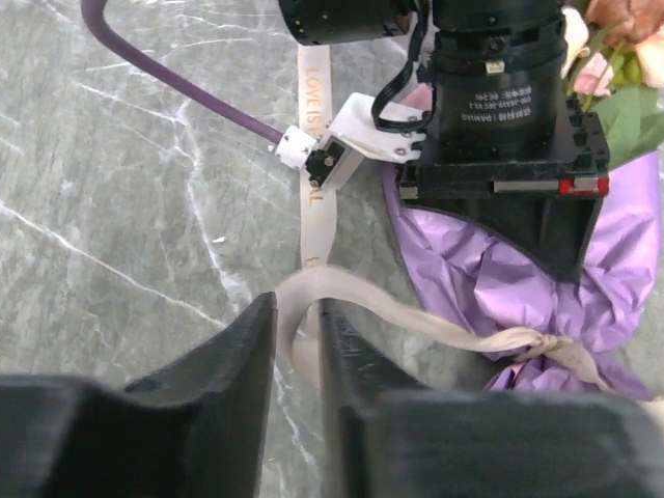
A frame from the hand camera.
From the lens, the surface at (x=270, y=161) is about 0.322 meters away.
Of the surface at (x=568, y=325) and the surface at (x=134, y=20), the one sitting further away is the surface at (x=134, y=20).
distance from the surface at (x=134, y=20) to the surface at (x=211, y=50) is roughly 0.076 meters
